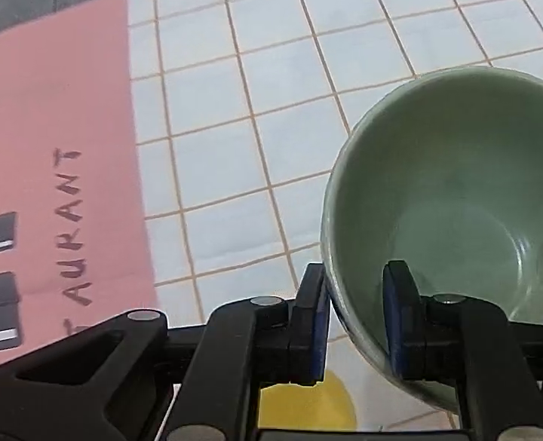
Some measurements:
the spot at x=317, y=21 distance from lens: 35.0 centimeters
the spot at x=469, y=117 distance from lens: 16.1 centimeters
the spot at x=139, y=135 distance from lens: 32.9 centimeters
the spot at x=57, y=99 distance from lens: 34.9 centimeters
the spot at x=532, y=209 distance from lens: 17.0 centimeters
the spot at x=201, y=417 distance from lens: 7.1 centimeters
